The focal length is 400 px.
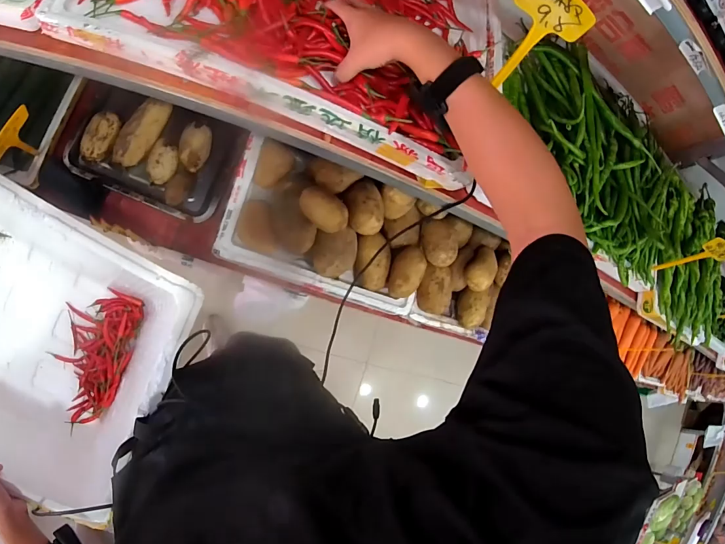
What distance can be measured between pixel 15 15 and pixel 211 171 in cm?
51.0

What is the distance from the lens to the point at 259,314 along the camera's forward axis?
107.2cm

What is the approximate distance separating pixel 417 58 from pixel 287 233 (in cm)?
45.9

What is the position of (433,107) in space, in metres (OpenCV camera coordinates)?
(0.080, -0.165, 0.389)

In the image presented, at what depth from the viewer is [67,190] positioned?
611mm

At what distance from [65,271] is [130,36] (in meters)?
0.575

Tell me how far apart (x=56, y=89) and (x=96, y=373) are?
0.603 metres

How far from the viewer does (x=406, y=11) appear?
0.526 metres

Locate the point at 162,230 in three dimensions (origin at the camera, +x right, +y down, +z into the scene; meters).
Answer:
(-0.393, -0.080, 0.719)

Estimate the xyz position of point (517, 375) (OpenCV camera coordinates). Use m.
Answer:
(0.119, 0.077, 0.279)

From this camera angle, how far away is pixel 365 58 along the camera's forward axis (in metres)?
0.403

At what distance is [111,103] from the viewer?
0.642 m

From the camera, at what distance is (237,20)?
15.02 inches

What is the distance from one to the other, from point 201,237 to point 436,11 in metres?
0.598

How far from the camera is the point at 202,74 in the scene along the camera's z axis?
36.9 centimetres

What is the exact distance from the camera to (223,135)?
0.743 m

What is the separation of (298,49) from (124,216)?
0.525m

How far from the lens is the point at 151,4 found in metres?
0.354
